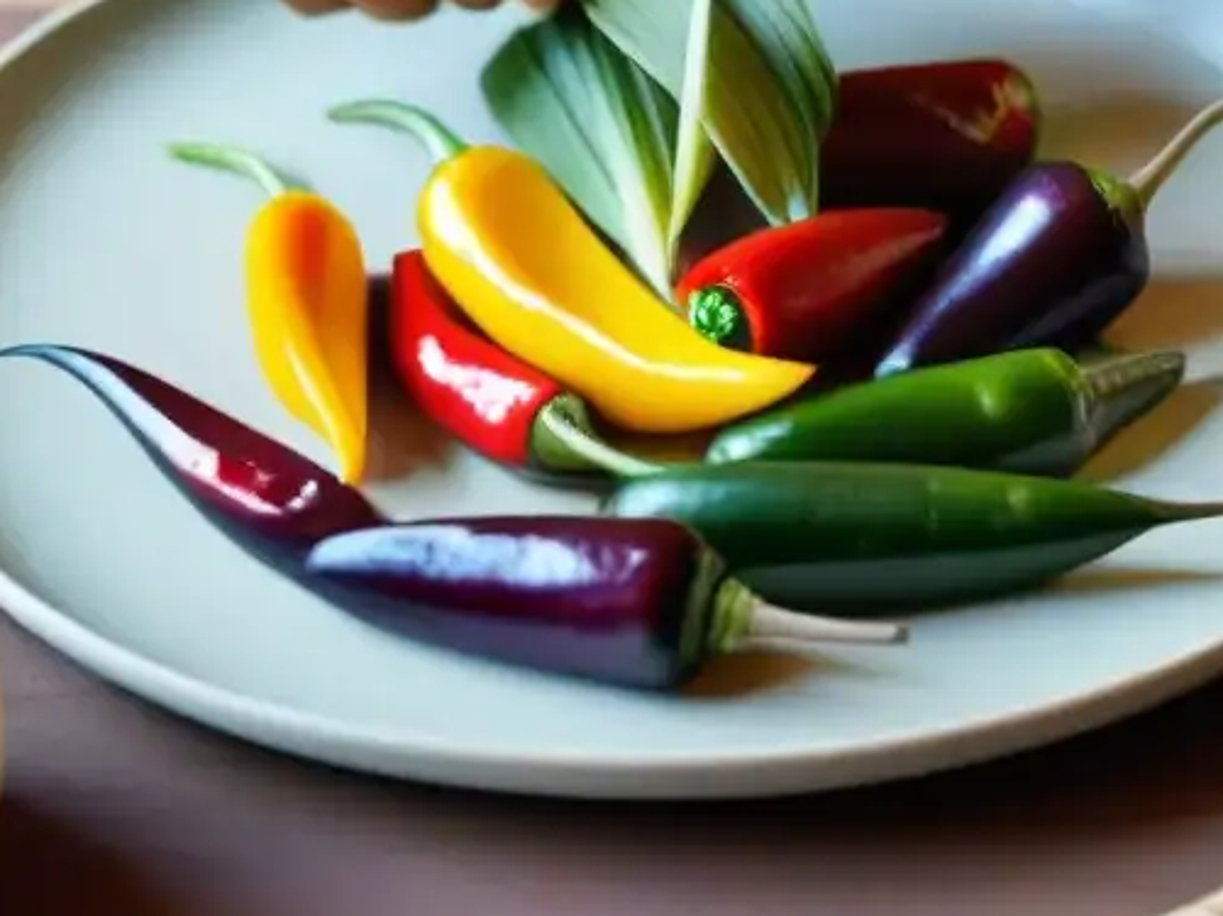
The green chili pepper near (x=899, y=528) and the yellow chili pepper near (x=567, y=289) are 12.5 centimetres apart.
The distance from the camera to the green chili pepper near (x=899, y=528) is 89.1 centimetres.
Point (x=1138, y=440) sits 94.9 centimetres from the camera.
